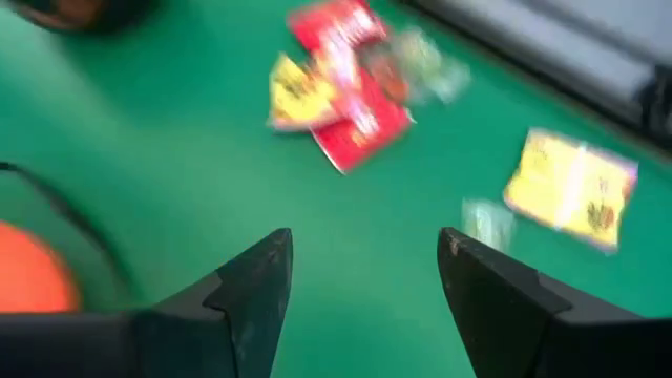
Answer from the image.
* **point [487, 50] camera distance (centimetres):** 31.6
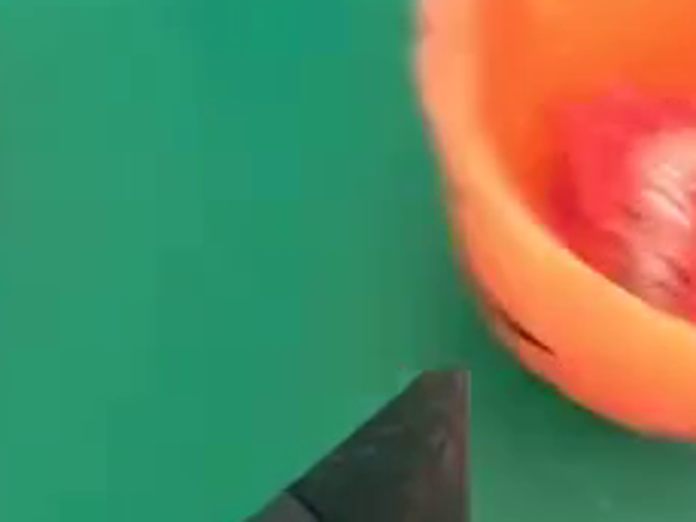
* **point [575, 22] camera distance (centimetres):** 32.6
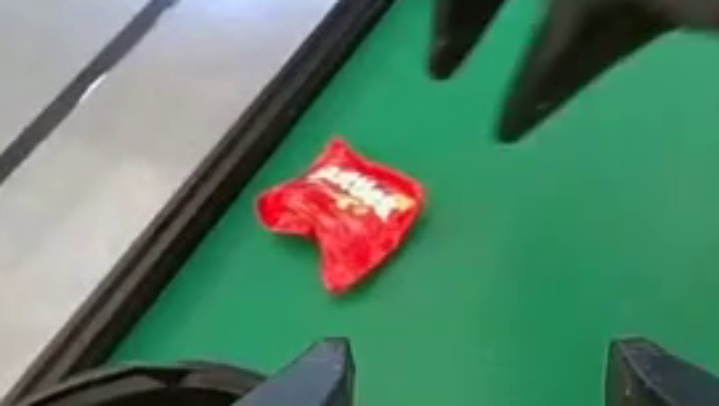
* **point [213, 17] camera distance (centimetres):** 207.7
